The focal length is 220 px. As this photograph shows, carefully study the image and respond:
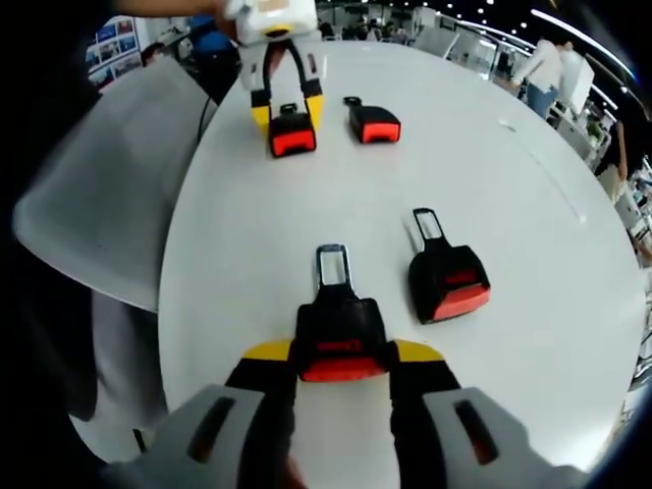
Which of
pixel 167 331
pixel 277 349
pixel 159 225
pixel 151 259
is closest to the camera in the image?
pixel 277 349

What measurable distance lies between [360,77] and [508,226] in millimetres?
445

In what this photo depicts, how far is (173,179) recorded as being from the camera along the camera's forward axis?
23.5cm

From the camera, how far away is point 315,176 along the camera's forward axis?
20.2 cm

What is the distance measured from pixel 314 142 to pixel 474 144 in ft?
0.781

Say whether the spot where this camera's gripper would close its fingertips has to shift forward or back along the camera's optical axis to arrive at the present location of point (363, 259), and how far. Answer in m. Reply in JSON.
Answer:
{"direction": "forward", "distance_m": 0.032}

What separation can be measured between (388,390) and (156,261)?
9.33 inches

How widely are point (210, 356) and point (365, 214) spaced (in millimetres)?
165

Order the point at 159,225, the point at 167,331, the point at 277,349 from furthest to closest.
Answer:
the point at 159,225 → the point at 167,331 → the point at 277,349

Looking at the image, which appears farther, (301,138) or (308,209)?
(301,138)

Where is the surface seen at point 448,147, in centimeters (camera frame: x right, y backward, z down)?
(15.3, -23.3, -13.3)

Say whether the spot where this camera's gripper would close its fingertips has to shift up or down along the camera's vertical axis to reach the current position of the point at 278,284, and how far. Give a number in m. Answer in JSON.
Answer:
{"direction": "up", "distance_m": 0.035}

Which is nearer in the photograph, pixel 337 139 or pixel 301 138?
pixel 301 138

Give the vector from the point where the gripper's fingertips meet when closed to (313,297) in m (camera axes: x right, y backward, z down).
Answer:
(-0.018, -0.018, -0.027)

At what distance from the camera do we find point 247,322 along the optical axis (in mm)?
135

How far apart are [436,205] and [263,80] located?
0.231m

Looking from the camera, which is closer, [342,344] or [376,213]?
[342,344]

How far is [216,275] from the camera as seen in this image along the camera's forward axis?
152 millimetres

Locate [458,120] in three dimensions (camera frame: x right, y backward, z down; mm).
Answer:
(221, -283, -223)

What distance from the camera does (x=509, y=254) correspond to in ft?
0.508

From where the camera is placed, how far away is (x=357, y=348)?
10.2 centimetres

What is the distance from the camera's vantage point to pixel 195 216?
0.602 feet

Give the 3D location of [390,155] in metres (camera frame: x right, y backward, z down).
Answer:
(0.064, -0.218, -0.103)

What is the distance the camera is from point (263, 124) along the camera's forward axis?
8.53 inches

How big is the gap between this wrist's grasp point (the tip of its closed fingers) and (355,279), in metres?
0.047

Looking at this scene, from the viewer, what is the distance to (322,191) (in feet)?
0.629
